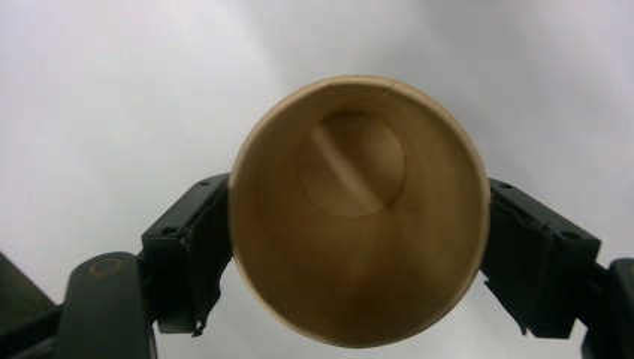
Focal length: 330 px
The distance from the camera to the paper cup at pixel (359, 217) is 16 centimeters.
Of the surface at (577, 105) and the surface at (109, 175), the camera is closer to the surface at (577, 105).
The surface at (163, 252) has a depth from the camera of 6 centimeters.
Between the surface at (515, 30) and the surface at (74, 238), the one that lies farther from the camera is the surface at (74, 238).
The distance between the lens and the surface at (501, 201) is 8 centimeters.
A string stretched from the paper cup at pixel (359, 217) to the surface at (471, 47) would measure 10 centimeters.
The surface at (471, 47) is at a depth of 16 centimeters.
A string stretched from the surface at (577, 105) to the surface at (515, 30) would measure 5 centimeters.
